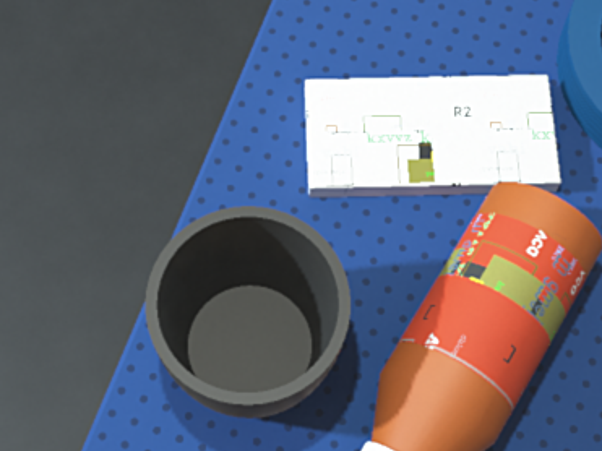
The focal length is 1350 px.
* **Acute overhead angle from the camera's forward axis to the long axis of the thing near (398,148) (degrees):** 84
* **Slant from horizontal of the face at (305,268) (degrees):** 83
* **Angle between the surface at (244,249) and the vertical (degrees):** 8
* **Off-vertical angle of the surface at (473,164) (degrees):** 90
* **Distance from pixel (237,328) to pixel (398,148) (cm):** 10
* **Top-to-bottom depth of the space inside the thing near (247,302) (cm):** 6
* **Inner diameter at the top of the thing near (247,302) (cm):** 6
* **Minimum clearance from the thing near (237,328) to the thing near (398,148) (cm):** 4
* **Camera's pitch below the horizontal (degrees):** 70
